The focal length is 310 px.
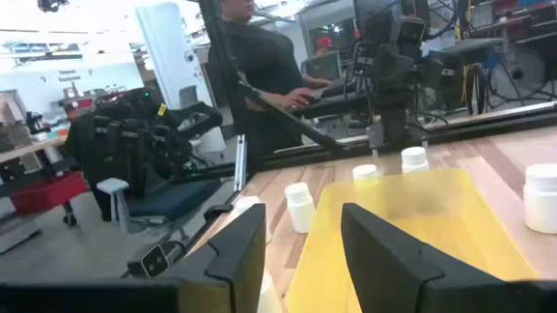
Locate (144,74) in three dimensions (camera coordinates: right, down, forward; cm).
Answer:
(-181.4, -110.0, 423.2)

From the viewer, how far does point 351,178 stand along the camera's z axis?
0.638 metres

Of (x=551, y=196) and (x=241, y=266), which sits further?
(x=551, y=196)

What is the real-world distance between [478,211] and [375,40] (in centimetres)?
36.8

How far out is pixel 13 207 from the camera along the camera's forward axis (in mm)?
2873

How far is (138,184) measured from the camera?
1811mm

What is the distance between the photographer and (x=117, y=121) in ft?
2.570

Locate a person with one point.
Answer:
(254,52)

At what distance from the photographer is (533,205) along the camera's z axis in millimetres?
352

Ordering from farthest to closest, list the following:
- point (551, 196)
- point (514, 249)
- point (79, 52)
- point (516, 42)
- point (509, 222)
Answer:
point (79, 52)
point (516, 42)
point (509, 222)
point (551, 196)
point (514, 249)

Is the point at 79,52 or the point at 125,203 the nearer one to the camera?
the point at 125,203

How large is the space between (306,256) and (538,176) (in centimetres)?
26.4

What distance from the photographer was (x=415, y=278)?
0.060 meters

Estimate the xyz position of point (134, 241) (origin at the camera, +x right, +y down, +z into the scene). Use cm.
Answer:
(-84.7, 49.7, 182.6)

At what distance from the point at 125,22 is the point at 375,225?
4.696 meters

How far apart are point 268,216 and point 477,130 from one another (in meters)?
0.483

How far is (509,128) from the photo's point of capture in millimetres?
656

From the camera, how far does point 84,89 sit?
3.854m
